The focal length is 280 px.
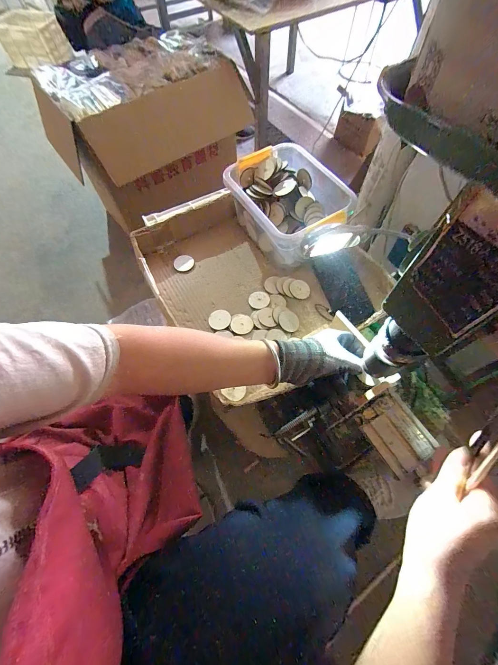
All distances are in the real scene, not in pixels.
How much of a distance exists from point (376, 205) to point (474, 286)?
87.9 cm

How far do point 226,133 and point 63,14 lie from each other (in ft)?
3.247

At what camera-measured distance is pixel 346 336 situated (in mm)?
446

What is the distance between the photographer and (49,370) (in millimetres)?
236

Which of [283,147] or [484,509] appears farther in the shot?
[283,147]

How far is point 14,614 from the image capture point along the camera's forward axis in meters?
0.161

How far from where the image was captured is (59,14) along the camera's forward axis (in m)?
1.276

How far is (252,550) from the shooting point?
33.0cm

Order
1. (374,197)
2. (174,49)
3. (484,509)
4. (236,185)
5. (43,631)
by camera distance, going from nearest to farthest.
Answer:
(43,631), (484,509), (236,185), (374,197), (174,49)

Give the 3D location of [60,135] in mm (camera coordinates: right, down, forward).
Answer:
(-731, -767, 1102)

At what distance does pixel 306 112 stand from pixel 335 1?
3.527ft

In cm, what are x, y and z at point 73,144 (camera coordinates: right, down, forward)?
(-68.7, -73.6, 111.1)

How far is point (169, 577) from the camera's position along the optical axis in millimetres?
316

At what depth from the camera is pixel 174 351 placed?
325 millimetres

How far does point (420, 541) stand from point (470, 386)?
0.574m

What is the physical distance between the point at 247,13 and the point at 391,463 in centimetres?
150.6

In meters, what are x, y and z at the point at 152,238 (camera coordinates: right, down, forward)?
(-0.211, -0.205, 0.620)

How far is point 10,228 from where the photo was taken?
5.397 feet

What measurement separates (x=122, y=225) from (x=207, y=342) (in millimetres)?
1370

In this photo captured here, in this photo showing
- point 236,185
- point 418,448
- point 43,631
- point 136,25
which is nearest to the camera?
point 43,631

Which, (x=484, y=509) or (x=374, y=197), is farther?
(x=374, y=197)

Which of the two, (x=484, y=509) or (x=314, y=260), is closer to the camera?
(x=484, y=509)

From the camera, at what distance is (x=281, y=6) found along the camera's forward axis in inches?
41.02
